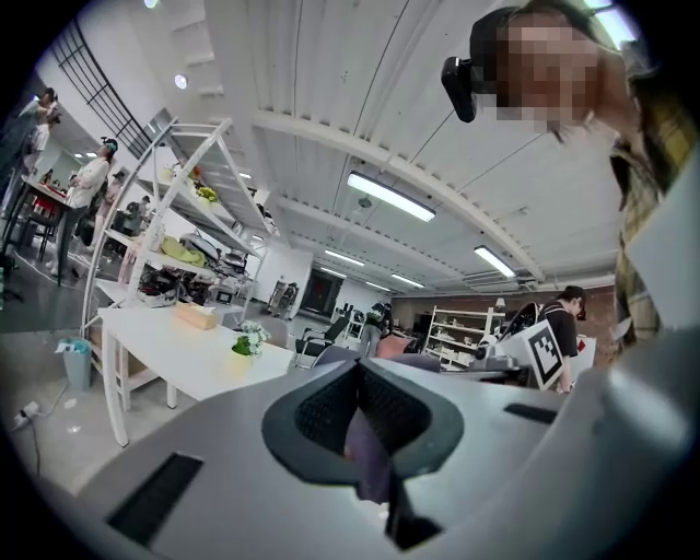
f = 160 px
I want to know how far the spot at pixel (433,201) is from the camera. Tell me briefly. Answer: 220 centimeters.
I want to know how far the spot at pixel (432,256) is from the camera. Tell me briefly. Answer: 389 centimeters.
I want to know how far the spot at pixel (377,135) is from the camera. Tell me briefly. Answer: 148 centimeters.
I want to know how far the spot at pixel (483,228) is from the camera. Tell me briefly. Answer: 200 centimeters.
